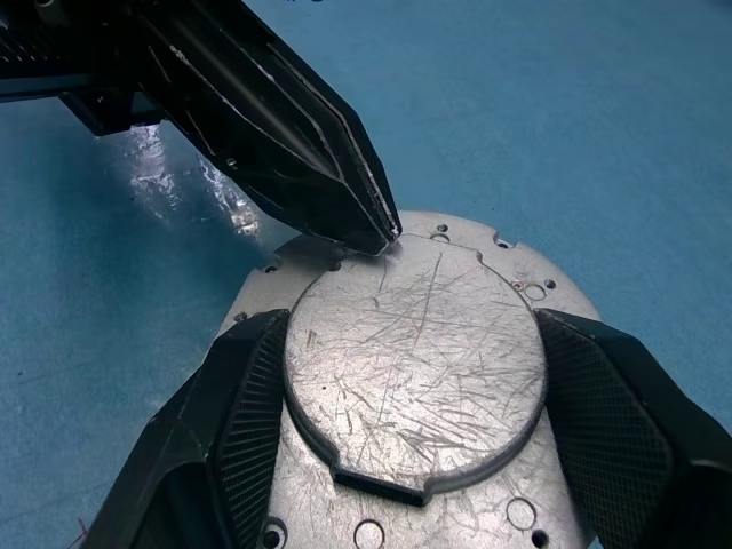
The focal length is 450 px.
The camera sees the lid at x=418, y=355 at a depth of 9.4 cm.
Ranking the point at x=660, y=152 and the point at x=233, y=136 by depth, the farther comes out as the point at x=660, y=152.
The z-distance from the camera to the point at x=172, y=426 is 6.5 cm.
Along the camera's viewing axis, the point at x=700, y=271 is 18.4 cm out.
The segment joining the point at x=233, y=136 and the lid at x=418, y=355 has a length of 6.0 cm.
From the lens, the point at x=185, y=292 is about 16.2 cm away.
